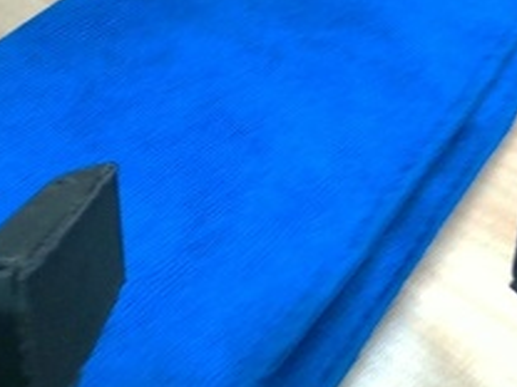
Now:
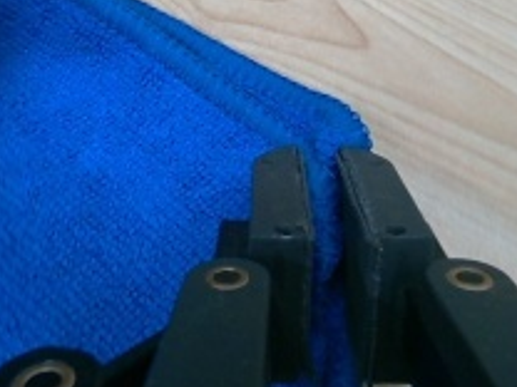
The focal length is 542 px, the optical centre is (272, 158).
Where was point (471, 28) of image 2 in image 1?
out of view
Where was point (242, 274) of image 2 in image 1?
on the gripper
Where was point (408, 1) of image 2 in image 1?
out of view
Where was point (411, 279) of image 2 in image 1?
on the gripper
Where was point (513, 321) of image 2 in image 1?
on the gripper
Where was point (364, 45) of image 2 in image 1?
out of view
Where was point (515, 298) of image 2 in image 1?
on the gripper
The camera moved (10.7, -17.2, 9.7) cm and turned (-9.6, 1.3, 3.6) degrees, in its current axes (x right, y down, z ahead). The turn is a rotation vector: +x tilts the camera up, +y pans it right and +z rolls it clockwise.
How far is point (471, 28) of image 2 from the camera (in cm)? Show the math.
In image 1: out of view, so can't triangulate
Depth by eye ≈ 13.4 cm
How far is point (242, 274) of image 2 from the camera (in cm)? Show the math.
In image 1: it moves with the camera, so can't triangulate
Depth by eye ≈ 6.8 cm
